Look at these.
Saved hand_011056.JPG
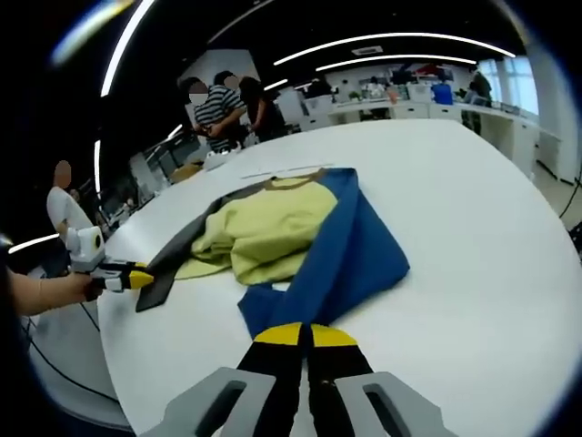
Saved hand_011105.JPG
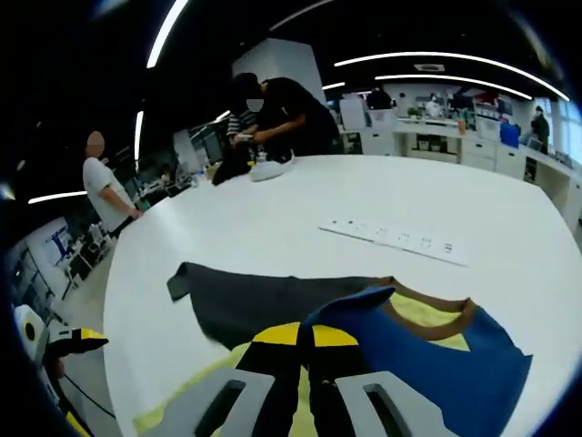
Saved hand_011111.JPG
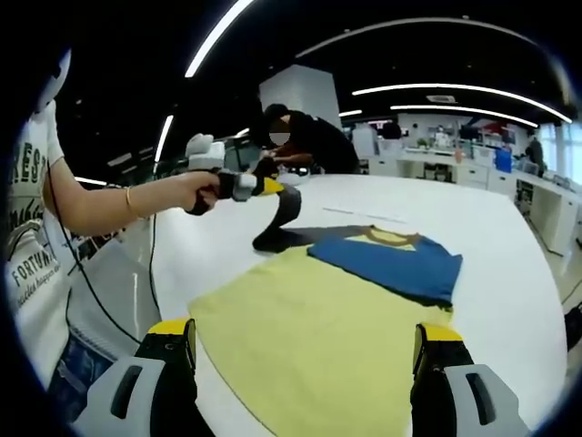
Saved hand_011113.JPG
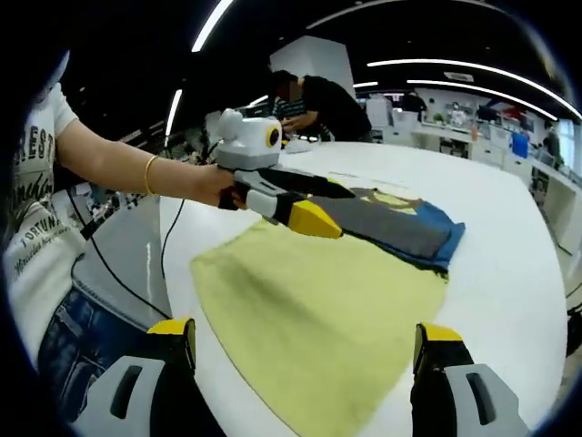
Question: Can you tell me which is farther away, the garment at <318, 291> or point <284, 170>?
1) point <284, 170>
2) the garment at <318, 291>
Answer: 1) point <284, 170>

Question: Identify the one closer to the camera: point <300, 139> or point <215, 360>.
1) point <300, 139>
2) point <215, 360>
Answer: 2) point <215, 360>

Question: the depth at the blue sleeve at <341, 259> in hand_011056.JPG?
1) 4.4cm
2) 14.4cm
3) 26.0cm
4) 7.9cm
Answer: 2) 14.4cm

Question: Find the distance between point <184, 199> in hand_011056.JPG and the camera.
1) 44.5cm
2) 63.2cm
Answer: 2) 63.2cm

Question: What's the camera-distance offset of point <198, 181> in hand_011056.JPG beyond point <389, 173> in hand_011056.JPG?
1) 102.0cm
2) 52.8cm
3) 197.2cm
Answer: 2) 52.8cm

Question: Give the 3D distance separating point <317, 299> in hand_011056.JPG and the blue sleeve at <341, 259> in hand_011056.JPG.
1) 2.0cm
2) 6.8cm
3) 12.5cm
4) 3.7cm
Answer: 4) 3.7cm

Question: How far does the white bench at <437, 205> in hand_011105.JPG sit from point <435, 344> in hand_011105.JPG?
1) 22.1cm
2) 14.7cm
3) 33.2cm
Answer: 3) 33.2cm

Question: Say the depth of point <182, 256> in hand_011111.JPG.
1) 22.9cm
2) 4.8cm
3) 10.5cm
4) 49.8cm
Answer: 4) 49.8cm

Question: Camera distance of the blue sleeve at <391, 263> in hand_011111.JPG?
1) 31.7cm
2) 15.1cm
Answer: 1) 31.7cm

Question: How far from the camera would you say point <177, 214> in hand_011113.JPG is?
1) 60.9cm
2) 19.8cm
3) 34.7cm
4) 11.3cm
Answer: 1) 60.9cm

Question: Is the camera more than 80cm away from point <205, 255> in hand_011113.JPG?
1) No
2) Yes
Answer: 1) No

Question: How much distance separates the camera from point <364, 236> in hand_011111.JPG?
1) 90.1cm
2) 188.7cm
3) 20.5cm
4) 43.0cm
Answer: 4) 43.0cm

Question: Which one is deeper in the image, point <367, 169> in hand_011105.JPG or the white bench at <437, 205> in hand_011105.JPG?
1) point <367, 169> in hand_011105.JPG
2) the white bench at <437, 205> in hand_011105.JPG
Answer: 1) point <367, 169> in hand_011105.JPG

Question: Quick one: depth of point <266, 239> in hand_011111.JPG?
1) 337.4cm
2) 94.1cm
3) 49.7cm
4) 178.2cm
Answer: 3) 49.7cm

